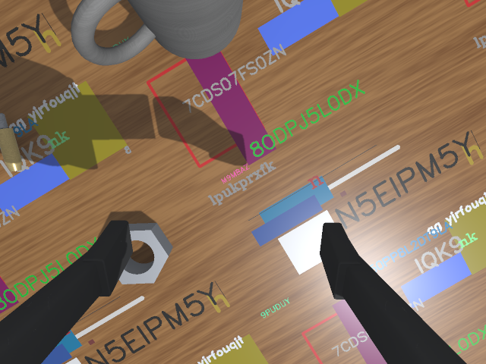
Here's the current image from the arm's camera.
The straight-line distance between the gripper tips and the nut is 3.3 in.
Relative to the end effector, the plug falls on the left.
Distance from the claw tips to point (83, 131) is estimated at 5.6 in.
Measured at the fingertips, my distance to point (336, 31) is 6.7 in.
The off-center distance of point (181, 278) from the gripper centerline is 1.5 in to the left.
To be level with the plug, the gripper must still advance 2.9 in.
